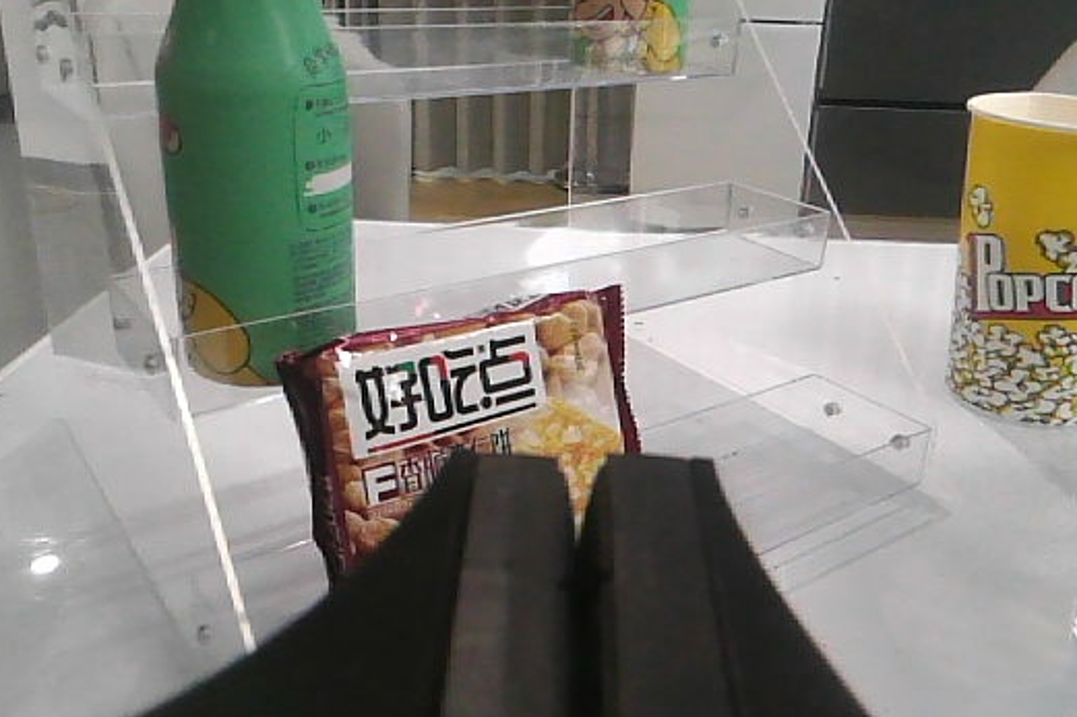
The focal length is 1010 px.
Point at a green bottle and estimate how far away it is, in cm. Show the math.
Pixel: (253, 118)
Edges: (161, 120), (348, 108)
Span in the image = √((348 − 161)² + (120 − 108)²) = 187 px
Actual span ≈ 6.3 cm
Depth = focal length × actual span ÷ span in the image = 1010 × 6.3 ÷ 187 = 34.0 cm
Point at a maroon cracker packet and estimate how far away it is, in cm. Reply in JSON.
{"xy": [468, 416], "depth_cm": 36.7}
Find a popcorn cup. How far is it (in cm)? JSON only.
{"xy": [1057, 251], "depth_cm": 54.7}
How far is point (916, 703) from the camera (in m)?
0.376
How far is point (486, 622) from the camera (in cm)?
8.2
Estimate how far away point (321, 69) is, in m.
0.352
